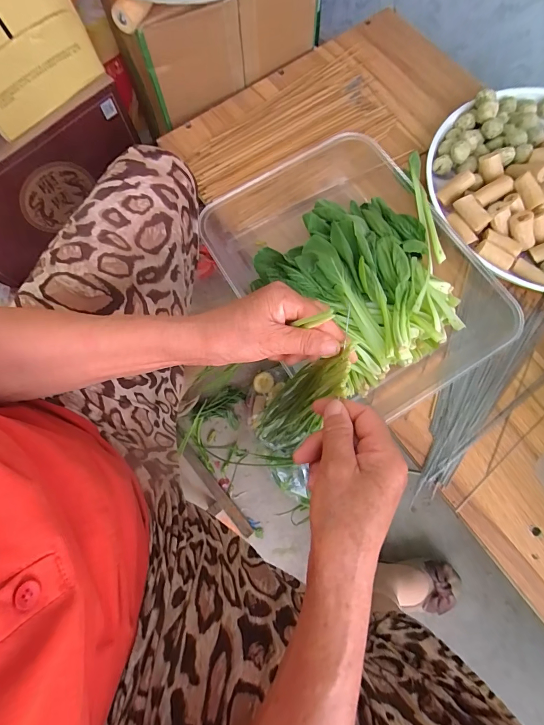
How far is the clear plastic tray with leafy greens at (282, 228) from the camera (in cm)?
46.5
